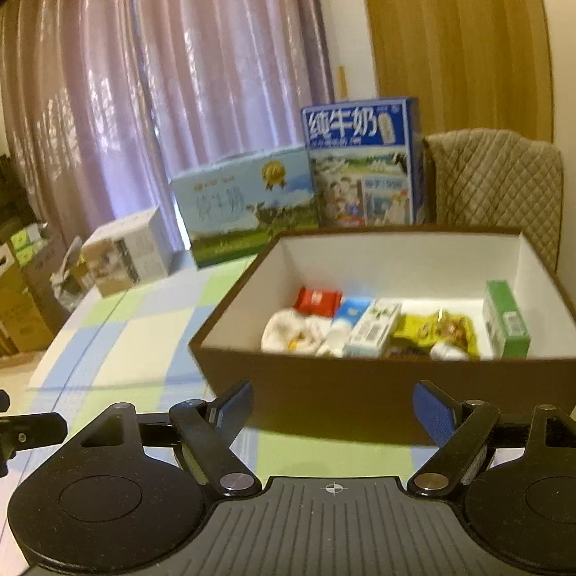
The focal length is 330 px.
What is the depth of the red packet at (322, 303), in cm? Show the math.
Physical span ≈ 6.2 cm
Endpoints: (296, 300), (339, 305)
Span in the image = √((339 - 296)² + (305 - 300)²) = 43 px
Distance from the camera = focal length × physical span / span in the image = 330 × 6.2 / 43 = 47.6 cm
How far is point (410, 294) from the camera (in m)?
0.47
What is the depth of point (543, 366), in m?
0.20
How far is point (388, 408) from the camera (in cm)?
25.7
